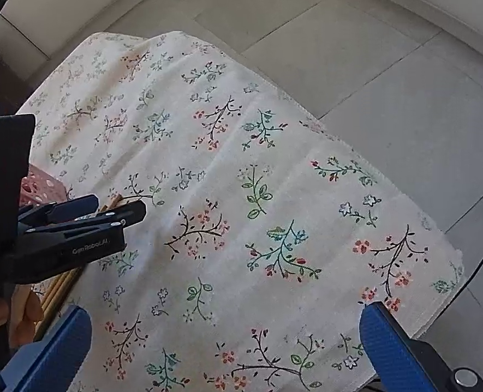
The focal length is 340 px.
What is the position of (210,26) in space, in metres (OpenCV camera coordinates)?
(-0.085, -0.483, 0.867)

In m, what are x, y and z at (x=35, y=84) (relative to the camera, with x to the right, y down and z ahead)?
(-0.824, -0.466, 1.127)

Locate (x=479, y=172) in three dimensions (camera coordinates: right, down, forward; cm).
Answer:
(38.1, -4.3, 43.8)

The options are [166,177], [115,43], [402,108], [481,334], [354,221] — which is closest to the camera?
[354,221]

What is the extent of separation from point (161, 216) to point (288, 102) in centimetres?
15.7

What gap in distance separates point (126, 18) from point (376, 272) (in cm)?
130.9

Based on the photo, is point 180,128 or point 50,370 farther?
point 180,128

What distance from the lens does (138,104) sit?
1.222 feet

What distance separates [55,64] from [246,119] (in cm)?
120.1

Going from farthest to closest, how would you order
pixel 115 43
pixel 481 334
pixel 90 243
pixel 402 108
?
1. pixel 402 108
2. pixel 115 43
3. pixel 481 334
4. pixel 90 243

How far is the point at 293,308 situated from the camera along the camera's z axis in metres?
0.21

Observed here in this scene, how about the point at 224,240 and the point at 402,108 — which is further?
the point at 402,108

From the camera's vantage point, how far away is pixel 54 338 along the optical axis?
0.267 feet

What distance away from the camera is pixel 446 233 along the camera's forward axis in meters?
0.43

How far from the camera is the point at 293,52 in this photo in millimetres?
693

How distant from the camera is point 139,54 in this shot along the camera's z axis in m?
0.43

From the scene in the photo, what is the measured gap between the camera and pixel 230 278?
0.24m

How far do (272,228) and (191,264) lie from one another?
7.2cm

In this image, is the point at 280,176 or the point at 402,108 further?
the point at 402,108

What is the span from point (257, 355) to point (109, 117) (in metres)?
0.33

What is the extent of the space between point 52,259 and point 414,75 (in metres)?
0.64

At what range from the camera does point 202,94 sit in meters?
0.34

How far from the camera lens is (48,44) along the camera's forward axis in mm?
1044
